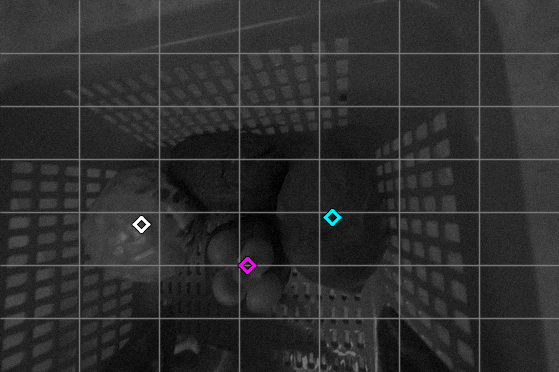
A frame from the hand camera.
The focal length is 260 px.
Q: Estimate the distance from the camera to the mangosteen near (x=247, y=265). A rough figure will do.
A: I'd say 15 cm.
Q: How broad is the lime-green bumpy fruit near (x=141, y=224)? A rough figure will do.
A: Close to 7 cm.
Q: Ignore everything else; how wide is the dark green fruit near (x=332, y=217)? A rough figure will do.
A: It measures about 7 cm.
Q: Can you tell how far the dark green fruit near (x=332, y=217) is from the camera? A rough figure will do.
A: 14 cm, roughly.
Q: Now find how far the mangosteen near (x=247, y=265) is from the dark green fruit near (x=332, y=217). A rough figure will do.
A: Approximately 6 cm.
